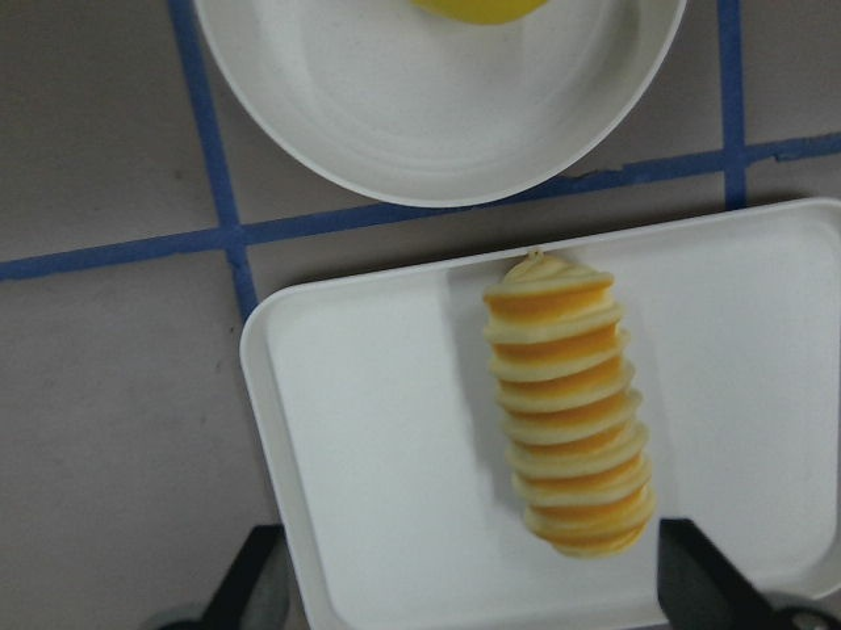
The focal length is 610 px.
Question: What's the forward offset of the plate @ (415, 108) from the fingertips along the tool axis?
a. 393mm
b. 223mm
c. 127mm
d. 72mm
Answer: c

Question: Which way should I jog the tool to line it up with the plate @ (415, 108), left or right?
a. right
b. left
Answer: b

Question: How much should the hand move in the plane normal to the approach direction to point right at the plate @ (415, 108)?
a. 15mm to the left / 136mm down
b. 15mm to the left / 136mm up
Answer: b

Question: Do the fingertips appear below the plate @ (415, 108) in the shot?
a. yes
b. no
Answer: a

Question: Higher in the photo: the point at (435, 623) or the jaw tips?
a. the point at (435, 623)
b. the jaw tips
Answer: b

